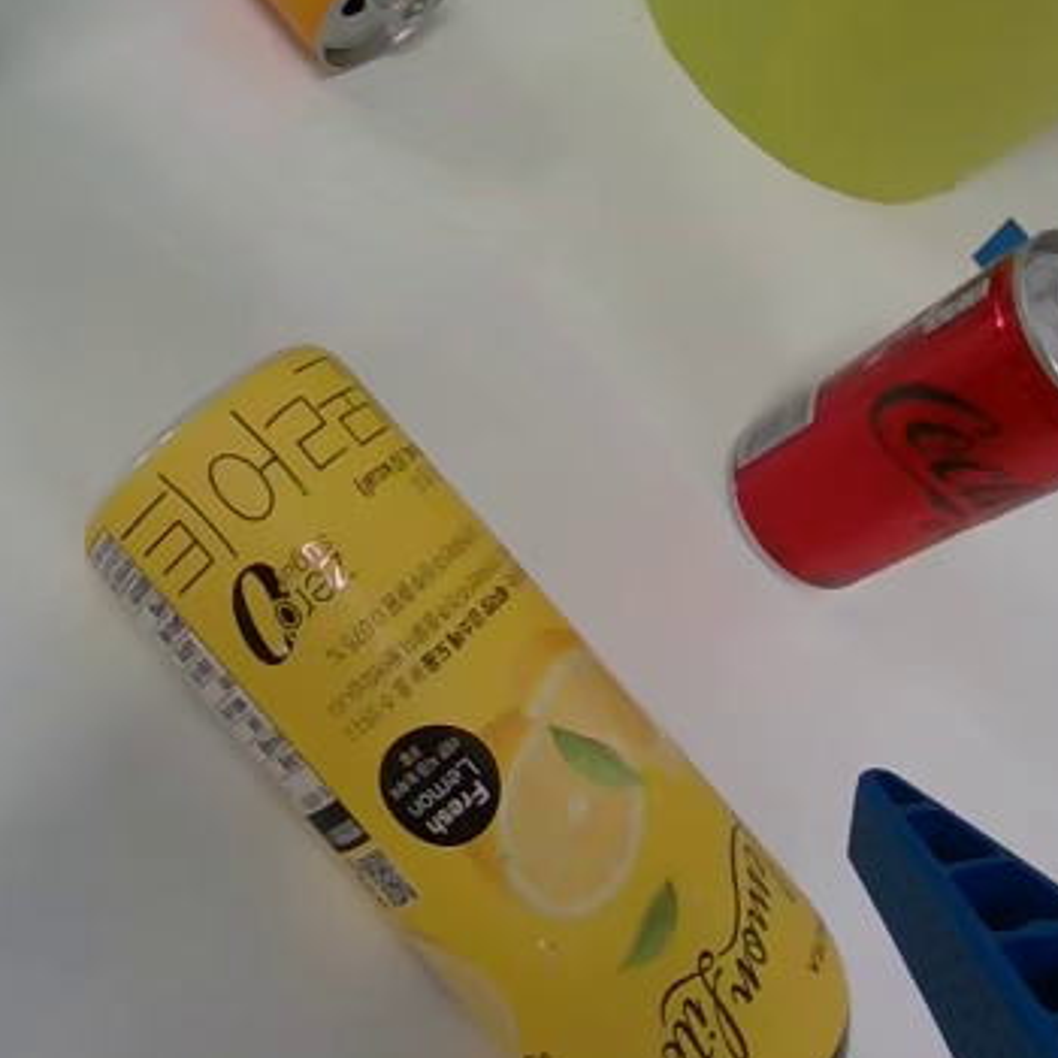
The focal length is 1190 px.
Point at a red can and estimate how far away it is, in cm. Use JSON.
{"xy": [1044, 367], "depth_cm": 24.1}
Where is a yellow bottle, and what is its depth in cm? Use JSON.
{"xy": [612, 926], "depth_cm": 20.2}
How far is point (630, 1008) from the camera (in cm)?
20.1
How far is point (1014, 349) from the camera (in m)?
0.246
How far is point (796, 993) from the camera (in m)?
0.207
